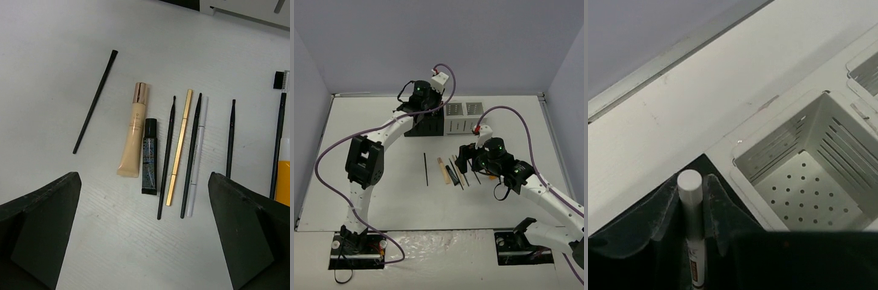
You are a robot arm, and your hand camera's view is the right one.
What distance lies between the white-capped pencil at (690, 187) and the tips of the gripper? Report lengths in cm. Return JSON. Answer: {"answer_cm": 3.9}
